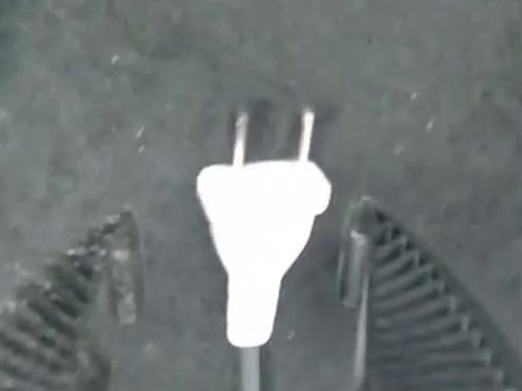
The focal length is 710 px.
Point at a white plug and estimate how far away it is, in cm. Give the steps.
Pixel: (264, 207)
Endpoints: (213, 237), (317, 216)
Span in pixels = sqrt((317 - 213)^2 + (237 - 216)^2) = 106 px
Actual span: about 2.1 cm
Depth = focal length * actual span / span in pixels = 710 * 2.1 / 106 = 14.1 cm
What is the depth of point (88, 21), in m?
0.129
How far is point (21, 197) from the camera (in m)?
0.140
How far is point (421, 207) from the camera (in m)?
0.147
